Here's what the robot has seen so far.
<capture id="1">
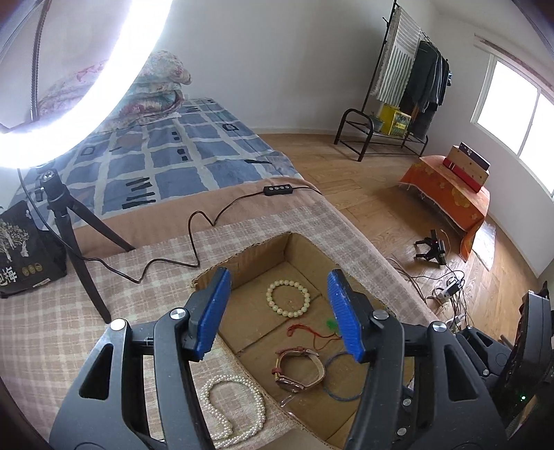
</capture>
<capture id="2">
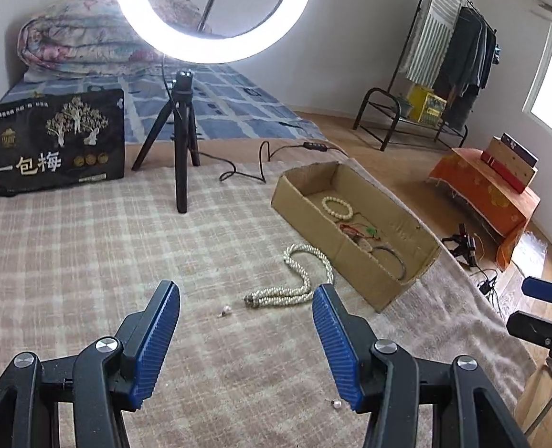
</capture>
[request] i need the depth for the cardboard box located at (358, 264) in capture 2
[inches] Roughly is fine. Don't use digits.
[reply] Fifteen inches
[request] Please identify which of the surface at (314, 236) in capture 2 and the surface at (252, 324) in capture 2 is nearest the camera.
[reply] The surface at (252, 324) in capture 2
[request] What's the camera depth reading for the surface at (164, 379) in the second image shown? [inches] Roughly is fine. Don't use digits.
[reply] Nine inches
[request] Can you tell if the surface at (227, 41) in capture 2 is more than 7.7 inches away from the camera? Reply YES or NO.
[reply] YES
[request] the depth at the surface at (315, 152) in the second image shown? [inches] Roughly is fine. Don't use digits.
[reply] Twenty-eight inches
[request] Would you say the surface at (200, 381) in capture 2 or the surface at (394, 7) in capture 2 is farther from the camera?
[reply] The surface at (394, 7) in capture 2
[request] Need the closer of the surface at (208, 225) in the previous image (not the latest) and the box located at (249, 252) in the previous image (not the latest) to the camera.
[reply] The box located at (249, 252) in the previous image (not the latest)
